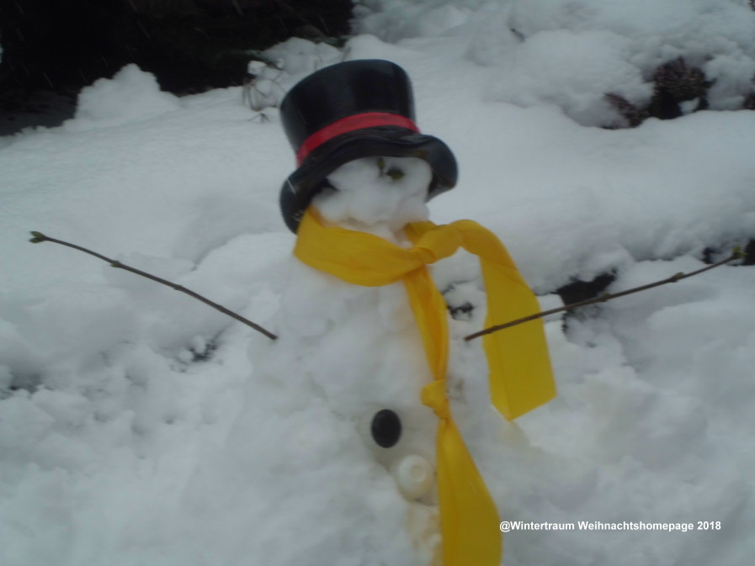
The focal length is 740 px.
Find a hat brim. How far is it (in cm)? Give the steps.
Location: (358, 150)
Edges: (284, 183), (447, 146)
Size in the image = sqrt((447 - 284)^2 + (183 - 146)^2) = 167 px
Physical size ≈ 17.3 cm
Depth = focal length * physical size / size in the image = 740 * 17.3 / 167 = 76.7 cm
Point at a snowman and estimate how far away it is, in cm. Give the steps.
Location: (390, 299)
Edges: (331, 68), (457, 564)
Size in the image = sqrt((457 - 331)^2 + (564 - 68)^2) = 512 px
Physical size ≈ 54.8 cm
Depth = focal length * physical size / size in the image = 740 * 54.8 / 512 = 79.2 cm
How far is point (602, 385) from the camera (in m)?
0.960
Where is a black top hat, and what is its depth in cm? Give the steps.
Location: (354, 128)
Edges: (290, 143), (413, 116)
Size in the image = sqrt((413 - 290)^2 + (143 - 116)^2) = 126 px
Physical size ≈ 13.4 cm
Depth = focal length * physical size / size in the image = 740 * 13.4 / 126 = 78.7 cm
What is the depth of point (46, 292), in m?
1.087
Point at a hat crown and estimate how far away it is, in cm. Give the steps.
Location: (344, 96)
Edges: (280, 114), (408, 77)
Size in the image = sqrt((408 - 280)^2 + (114 - 77)^2) = 133 px
Physical size ≈ 14.3 cm
Depth = focal length * physical size / size in the image = 740 * 14.3 / 133 = 79.6 cm
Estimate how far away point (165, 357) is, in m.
1.071
